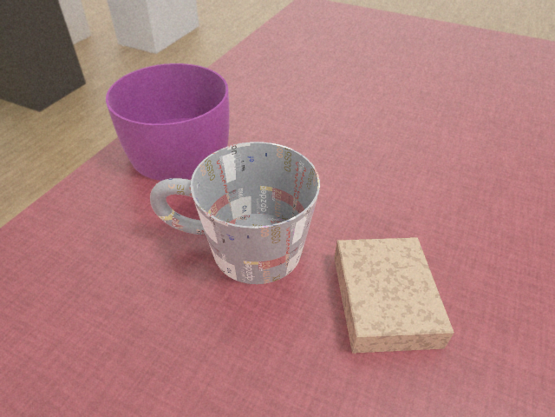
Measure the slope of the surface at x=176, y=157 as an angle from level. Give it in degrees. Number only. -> 85
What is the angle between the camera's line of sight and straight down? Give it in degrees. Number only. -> 45
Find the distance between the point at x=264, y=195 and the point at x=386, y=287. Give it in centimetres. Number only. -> 11
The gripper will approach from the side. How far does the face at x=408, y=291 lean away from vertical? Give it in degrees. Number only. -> 90
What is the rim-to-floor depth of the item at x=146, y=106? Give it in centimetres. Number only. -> 5
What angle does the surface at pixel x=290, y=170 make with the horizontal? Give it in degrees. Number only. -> 83
